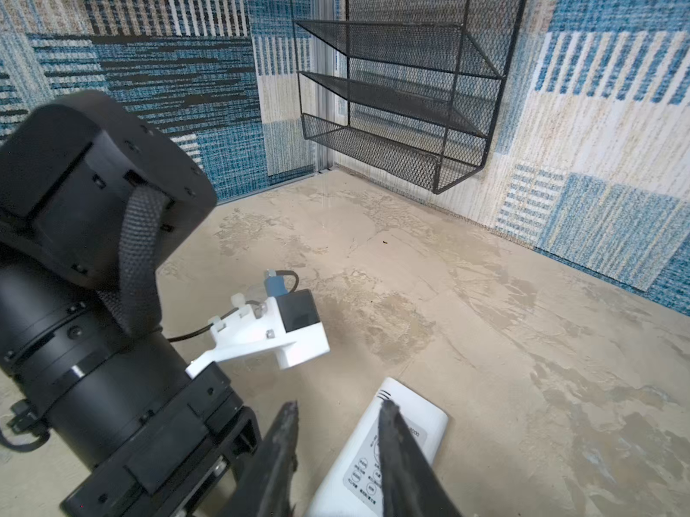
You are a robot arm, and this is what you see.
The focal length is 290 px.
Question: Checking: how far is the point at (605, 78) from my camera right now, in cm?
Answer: Somewhere near 34.8 cm.

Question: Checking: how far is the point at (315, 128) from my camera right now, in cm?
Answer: Somewhere near 54.5 cm.

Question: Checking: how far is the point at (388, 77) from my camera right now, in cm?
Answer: Somewhere near 54.7 cm.

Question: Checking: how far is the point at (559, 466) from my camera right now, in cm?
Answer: Somewhere near 21.5 cm.

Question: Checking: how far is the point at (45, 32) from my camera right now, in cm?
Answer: Somewhere near 37.3 cm.

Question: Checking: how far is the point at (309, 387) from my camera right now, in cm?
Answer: Somewhere near 25.7 cm.

